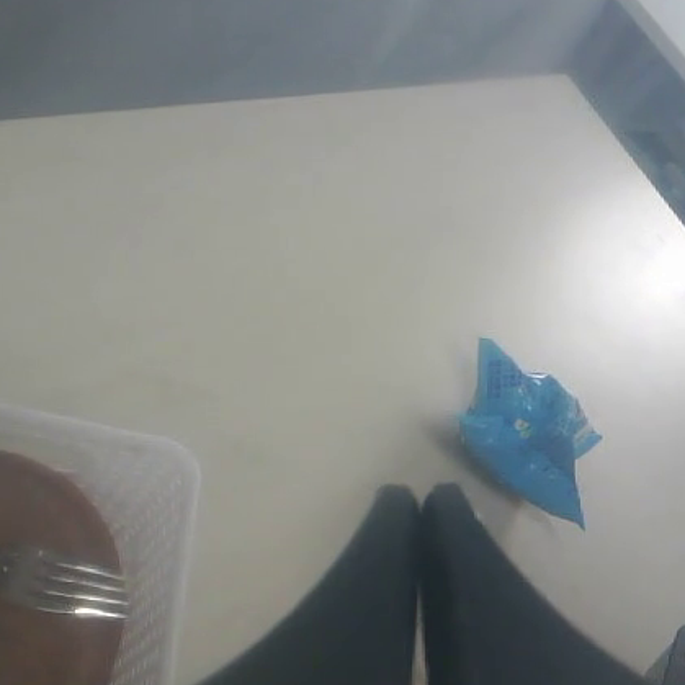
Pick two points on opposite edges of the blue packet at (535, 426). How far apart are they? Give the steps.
Actual size ≈ 8.4 cm
Edges: (502, 483), (560, 386)
Size in the image = √((560 - 502)² + (483 - 386)²) = 113 px
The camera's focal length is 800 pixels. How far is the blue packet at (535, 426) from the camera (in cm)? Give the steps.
Distance = focal length × actual size / size in the image = 800 × 8.4 / 113 = 59.5 cm
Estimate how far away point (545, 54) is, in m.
1.402
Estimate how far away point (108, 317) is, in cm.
49.4
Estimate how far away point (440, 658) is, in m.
0.087
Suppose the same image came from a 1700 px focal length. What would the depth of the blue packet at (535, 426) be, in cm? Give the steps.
Distance = focal length × actual size / size in the image = 1700 × 8.4 / 113 = 126.4 cm
